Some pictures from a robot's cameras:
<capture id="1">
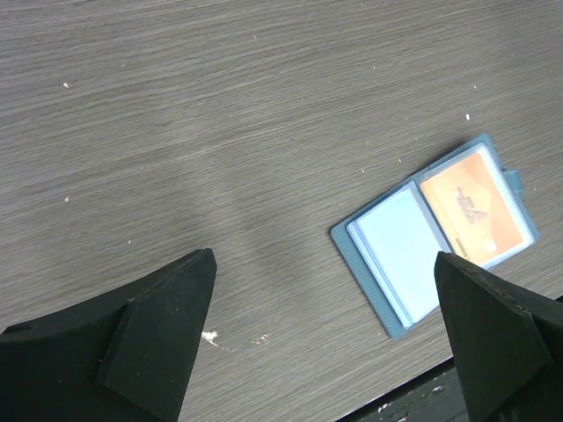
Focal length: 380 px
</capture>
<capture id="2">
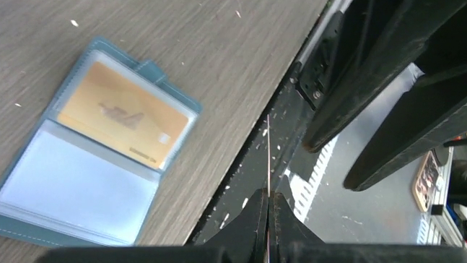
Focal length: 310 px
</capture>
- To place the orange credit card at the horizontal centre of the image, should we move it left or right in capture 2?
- right
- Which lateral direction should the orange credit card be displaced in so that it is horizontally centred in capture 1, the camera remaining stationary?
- left
